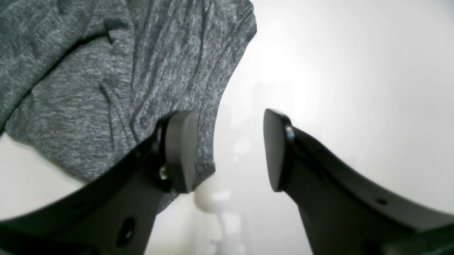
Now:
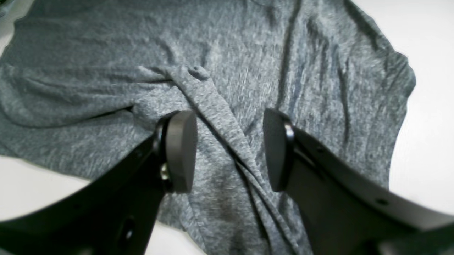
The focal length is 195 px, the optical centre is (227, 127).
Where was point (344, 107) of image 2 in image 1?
[201, 43]
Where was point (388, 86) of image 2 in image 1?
[235, 30]
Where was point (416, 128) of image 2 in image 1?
[247, 66]
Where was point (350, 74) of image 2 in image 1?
[210, 13]
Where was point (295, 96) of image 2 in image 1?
[159, 26]
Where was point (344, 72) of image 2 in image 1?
[205, 10]
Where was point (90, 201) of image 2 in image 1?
on the gripper
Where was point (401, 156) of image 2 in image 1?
[232, 87]
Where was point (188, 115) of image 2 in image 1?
on the gripper
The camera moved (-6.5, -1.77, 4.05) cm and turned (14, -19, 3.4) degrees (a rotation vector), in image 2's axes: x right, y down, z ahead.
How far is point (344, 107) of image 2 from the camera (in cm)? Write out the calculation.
In image 1: (201, 43)
Lens distortion: small
Corrected for the turn = (201, 43) rotated by (-14, 19, -3.4) degrees = (263, 95)
Shift in x = 263 - 344 = -81 px
Pixels from centre = 263 - 227 = 36 px
Depth = (focal length · move right - pixels from centre · move ahead) / shift = (195 · (-6.5) - 36 · 4.05) / (-81) = (-1267.5 - 145.8) / (-81) = -1413.3 / (-81) = 17.4 cm
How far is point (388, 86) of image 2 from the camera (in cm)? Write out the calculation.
In image 1: (235, 30)
Lens distortion: small
Corrected for the turn = (235, 30) rotated by (-14, 19, -3.4) degrees = (295, 78)
Shift in x = 295 - 388 = -93 px
Pixels from centre = 295 - 227 = 68 px
Depth = (focal length · move right - pixels from centre · move ahead) / shift = (195 · (-6.5) - 68 · 4.05) / (-93) = (-1267.5 - 275.4) / (-93) = -1542.9 / (-93) = 16.6 cm
